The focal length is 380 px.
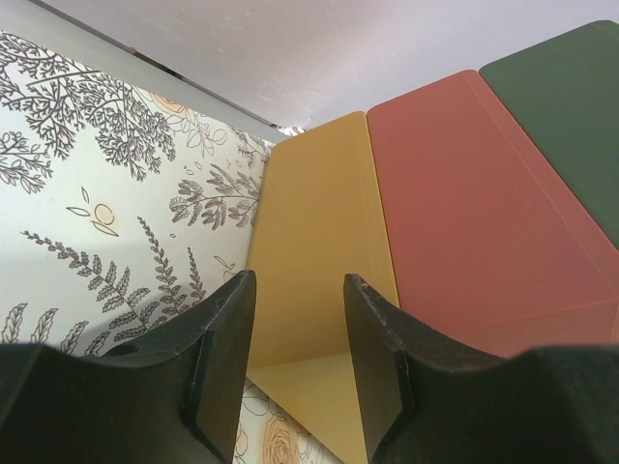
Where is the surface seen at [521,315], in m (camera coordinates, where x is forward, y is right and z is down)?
(0.123, 0.072, 0.026)

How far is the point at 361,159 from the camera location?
0.21 m

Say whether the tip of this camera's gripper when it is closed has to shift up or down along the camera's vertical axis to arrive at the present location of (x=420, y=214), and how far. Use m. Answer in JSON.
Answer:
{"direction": "up", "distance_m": 0.027}

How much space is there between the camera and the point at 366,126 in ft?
0.75

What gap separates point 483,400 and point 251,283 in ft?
0.34

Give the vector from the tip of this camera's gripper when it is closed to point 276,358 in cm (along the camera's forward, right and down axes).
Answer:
(0.0, -0.9, 3.0)

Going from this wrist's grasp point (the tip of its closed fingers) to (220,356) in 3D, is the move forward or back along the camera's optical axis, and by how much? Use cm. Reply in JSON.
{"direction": "back", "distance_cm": 6.0}

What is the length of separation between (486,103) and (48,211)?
19.8 centimetres

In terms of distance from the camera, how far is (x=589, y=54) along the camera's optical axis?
0.619ft

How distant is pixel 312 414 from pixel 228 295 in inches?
3.73

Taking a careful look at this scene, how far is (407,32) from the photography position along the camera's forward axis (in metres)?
0.30

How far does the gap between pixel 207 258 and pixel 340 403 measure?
0.286 ft

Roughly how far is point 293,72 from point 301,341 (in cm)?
21.5

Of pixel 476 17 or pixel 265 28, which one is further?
pixel 476 17

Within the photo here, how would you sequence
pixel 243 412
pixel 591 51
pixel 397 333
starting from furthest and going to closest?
1. pixel 591 51
2. pixel 243 412
3. pixel 397 333

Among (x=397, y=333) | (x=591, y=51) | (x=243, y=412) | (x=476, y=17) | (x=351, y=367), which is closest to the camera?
(x=397, y=333)

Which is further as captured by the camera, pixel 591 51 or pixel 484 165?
pixel 591 51

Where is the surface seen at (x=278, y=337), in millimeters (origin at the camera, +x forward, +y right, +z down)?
(154, -10, 42)

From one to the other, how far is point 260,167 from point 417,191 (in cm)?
12.4

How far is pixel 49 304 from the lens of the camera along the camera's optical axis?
0.324ft

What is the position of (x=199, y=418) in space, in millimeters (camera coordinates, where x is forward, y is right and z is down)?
(72, -20, 35)

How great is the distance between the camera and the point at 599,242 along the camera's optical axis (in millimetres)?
126

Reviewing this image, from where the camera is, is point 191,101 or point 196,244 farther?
point 191,101

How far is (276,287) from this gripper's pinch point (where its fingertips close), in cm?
2.6

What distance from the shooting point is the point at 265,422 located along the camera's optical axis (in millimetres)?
180

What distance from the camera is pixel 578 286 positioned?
12.0cm

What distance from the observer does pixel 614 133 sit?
0.502ft
